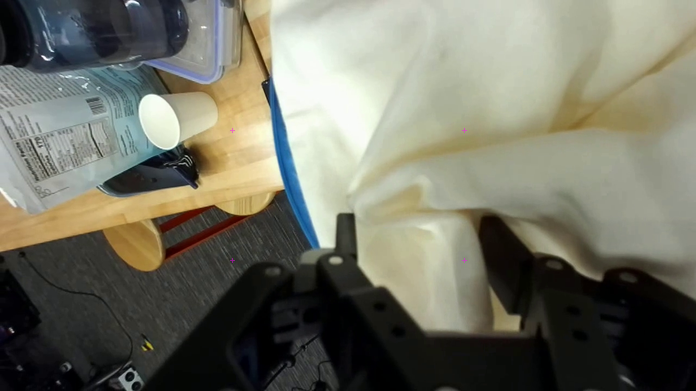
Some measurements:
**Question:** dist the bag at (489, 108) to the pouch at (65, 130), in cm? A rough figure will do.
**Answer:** 55 cm.

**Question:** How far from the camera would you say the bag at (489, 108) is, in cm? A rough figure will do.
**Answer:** 17 cm.

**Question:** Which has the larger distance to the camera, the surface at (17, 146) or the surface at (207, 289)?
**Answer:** The surface at (207, 289).

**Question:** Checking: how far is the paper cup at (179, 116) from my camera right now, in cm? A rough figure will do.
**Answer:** 58 cm.

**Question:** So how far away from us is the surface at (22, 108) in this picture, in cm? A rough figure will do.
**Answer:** 48 cm.

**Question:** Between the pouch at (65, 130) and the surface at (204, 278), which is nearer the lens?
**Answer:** The pouch at (65, 130).

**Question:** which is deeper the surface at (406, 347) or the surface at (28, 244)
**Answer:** The surface at (28, 244).

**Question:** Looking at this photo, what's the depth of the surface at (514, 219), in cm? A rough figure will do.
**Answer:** 15 cm.

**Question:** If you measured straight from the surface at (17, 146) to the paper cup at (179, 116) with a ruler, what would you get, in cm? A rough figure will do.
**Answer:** 19 cm.

